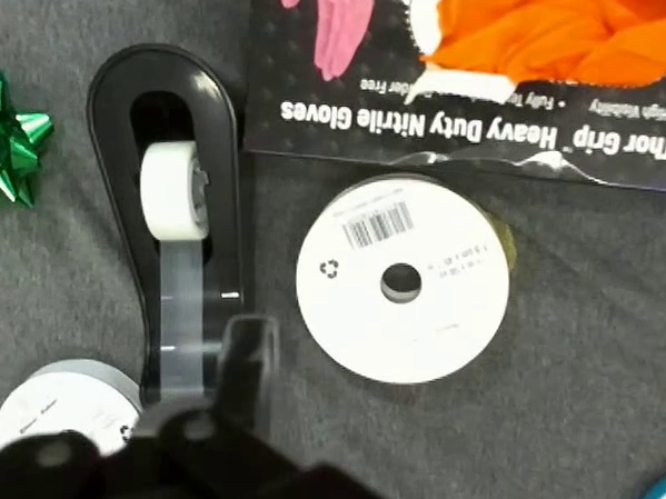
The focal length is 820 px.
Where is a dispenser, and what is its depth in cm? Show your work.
Location: (225, 221)
Opposite edges: (119, 231), (238, 206)
Size in pixels = √((238 - 119)² + (231 - 206)²) = 122 px
Real size ≈ 5.5 cm
Distance from the camera = focal length × real size / size in pixels = 820 × 5.5 / 122 = 37.0 cm
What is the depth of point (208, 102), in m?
0.33
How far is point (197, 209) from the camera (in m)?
0.35
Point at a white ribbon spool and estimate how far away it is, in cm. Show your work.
Location: (403, 328)
Opposite edges: (309, 228), (495, 335)
Size in pixels = √((495 - 309)² + (335 - 228)²) = 215 px
Real size ≈ 10.2 cm
Distance from the camera = focal length × real size / size in pixels = 820 × 10.2 / 215 = 38.9 cm
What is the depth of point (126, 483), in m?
0.11
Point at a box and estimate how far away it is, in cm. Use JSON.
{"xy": [580, 128], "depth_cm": 32.3}
